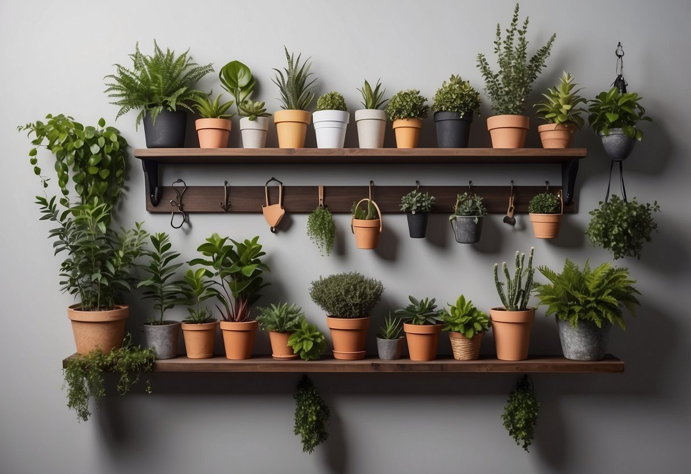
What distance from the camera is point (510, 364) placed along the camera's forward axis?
2004mm

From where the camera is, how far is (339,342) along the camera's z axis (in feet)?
6.78

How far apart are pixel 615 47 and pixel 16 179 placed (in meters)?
2.48

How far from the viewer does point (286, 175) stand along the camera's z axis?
2.22 meters

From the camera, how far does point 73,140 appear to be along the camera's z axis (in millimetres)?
2119

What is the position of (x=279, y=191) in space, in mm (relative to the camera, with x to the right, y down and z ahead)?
(-266, -182, 2199)

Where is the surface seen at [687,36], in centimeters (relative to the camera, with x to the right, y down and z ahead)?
(136, -80, 218)

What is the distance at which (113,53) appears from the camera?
7.29 ft

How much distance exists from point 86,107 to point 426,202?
4.68 feet

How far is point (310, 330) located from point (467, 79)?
1.17m

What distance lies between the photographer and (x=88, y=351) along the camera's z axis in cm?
204

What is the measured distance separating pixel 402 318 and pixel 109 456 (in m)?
1.33

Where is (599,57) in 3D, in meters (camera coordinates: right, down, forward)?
(1.02, -0.72, 2.19)

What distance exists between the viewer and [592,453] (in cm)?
221

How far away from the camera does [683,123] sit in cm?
219

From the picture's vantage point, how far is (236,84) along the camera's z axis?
2.16m

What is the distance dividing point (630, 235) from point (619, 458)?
0.92 meters

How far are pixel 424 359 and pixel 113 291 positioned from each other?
1.23m
